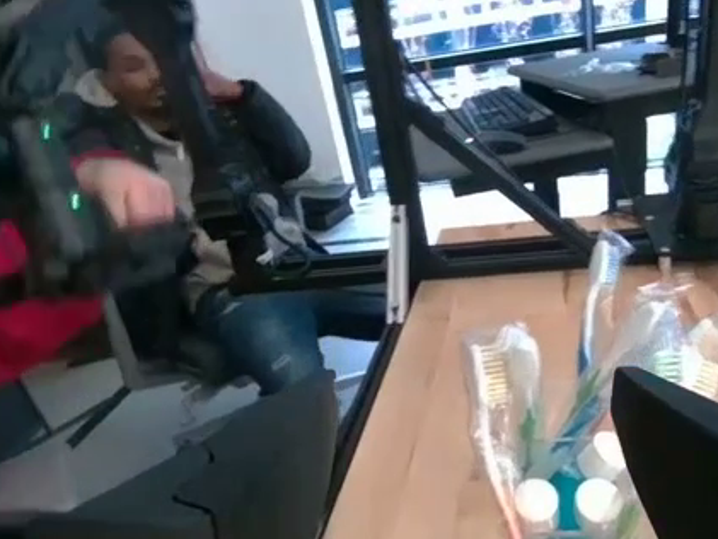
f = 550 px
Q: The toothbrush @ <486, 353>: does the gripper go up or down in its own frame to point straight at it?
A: down
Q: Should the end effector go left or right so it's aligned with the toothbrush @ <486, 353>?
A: right
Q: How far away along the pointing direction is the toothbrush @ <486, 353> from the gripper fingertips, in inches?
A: 5.8
